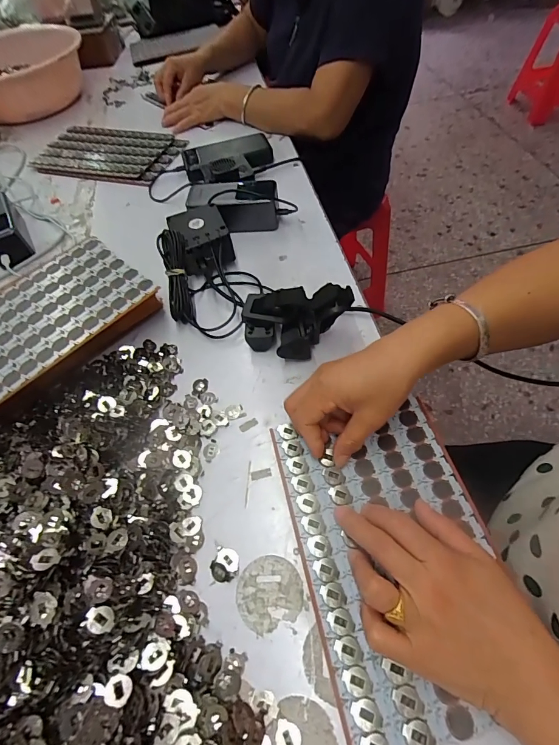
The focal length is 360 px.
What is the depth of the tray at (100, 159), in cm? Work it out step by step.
Edges: (31, 164), (187, 144)
Real span ≈ 31.4 cm
Apparent span = √((187 - 31)² + (164 - 144)²) = 157 px
Depth = focal length · real span / apparent span = 360 · 31.4 / 157 = 72.0 cm
